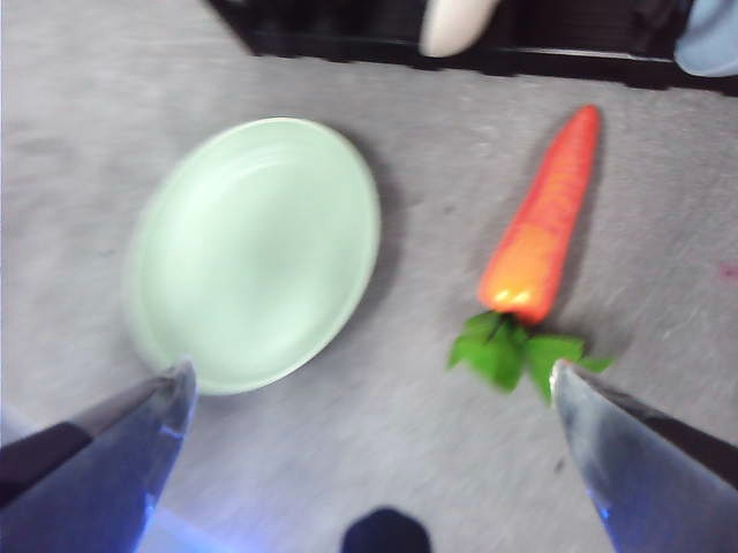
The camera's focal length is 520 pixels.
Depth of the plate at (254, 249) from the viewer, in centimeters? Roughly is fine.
Approximately 39 centimeters.
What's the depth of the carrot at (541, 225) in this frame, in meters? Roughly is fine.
Approximately 0.29 meters.
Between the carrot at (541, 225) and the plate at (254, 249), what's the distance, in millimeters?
Approximately 209 millimeters.
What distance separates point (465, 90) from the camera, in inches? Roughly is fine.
Approximately 14 inches.
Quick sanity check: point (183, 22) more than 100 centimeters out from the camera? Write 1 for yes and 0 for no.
0
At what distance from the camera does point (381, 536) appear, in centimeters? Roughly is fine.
Approximately 30 centimeters.
